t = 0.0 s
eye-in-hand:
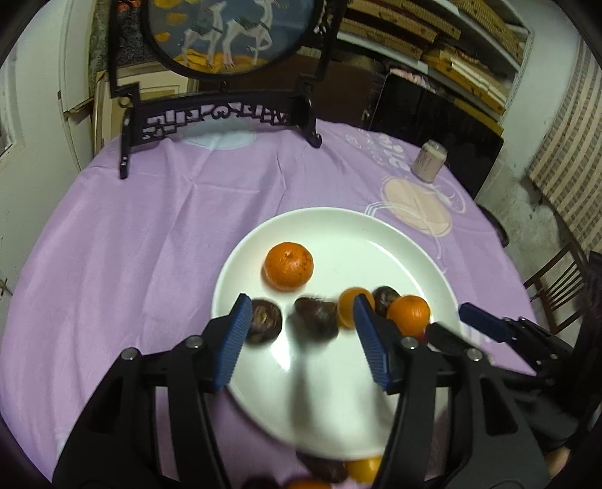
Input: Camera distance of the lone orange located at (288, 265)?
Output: 7.9 in or so.
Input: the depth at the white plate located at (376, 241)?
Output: Maybe 10.8 in.
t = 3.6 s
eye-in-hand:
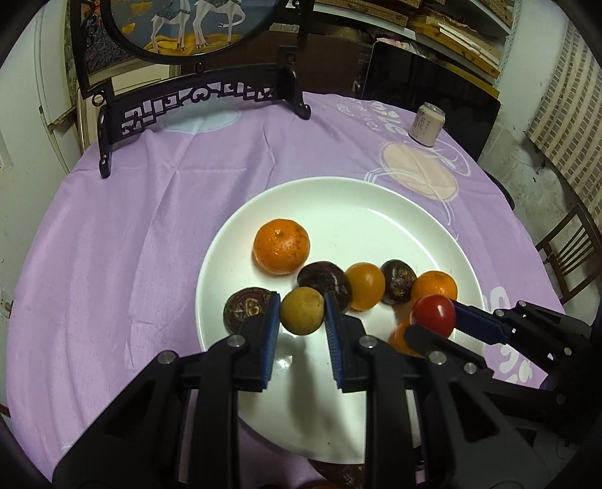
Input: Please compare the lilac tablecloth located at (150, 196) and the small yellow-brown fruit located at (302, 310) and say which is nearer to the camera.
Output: That would be the small yellow-brown fruit.
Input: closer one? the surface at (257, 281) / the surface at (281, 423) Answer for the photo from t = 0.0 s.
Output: Going with the surface at (281, 423).
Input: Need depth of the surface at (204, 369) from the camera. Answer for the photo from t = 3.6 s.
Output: Maybe 2.5 in.
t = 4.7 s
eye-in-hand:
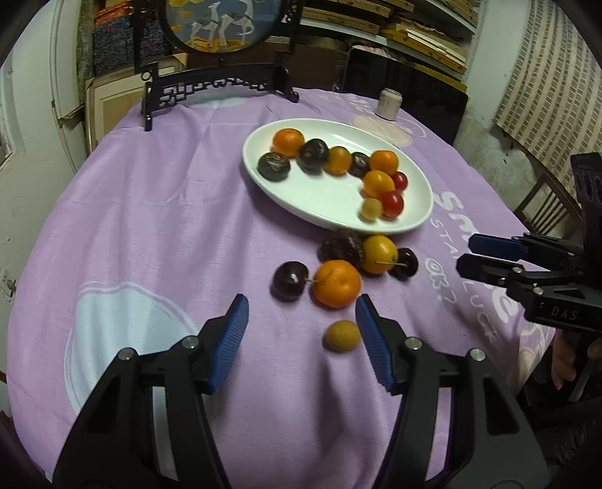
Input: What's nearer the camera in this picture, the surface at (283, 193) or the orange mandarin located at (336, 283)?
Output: The orange mandarin located at (336, 283), it seems.
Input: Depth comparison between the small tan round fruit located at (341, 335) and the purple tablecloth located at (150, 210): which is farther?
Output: The purple tablecloth, it's more distant.
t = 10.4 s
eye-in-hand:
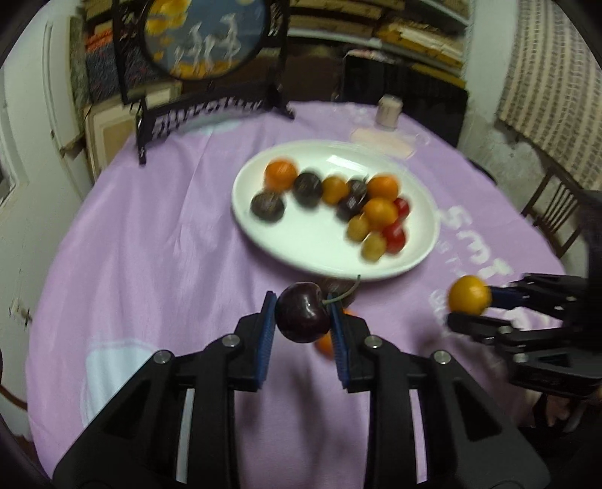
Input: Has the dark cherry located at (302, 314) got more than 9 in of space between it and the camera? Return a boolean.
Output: false
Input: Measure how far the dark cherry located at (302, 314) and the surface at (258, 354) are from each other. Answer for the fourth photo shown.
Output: ~1.3 in
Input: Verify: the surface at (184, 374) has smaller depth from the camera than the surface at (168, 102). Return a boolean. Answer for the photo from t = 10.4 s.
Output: true
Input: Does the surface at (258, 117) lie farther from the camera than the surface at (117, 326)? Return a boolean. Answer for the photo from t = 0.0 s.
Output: true
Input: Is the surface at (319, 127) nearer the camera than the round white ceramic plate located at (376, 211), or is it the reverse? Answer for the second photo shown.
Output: It's the round white ceramic plate located at (376, 211).
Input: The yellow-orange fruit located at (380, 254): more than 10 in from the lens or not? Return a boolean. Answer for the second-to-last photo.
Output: false
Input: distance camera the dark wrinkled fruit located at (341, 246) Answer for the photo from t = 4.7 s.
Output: I'd say 7.5 in.
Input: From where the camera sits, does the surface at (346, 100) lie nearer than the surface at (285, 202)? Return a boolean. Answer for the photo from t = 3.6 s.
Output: false
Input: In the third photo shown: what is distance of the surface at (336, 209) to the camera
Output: Estimated at 10.0 in.
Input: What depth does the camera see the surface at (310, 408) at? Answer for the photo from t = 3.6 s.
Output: About 5.2 in.
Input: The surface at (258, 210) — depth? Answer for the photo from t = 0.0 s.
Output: Approximately 11.4 in.
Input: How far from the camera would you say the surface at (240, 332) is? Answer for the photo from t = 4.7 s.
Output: Its depth is about 4.1 in.
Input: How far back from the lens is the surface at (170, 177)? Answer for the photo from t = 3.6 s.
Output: It's 9.9 in away.
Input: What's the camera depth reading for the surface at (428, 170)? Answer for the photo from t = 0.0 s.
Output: The camera is 18.2 in from the surface at (428, 170).
